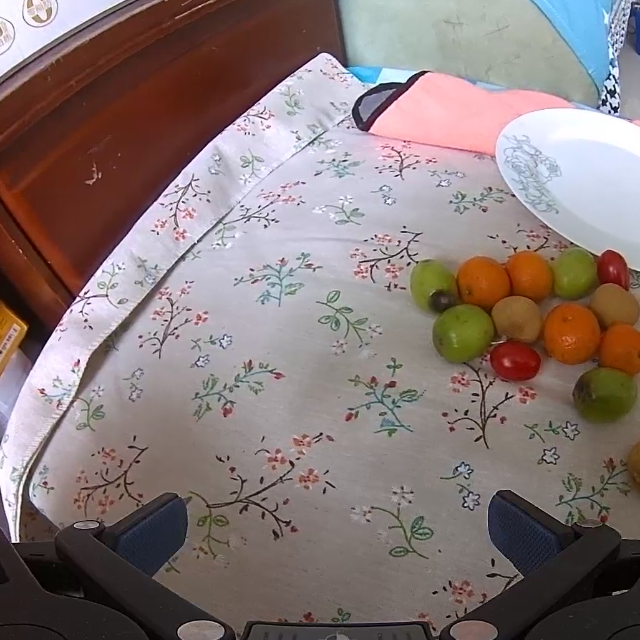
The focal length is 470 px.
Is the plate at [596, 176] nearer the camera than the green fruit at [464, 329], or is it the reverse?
The green fruit is the nearer one.

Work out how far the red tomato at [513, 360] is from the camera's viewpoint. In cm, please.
I'd estimate 22.7 cm.

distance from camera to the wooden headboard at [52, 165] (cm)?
24.5 cm, roughly.

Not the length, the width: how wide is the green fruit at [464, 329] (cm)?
Just about 3.3 cm.

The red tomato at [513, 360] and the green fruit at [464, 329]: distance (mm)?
I get 30 mm.

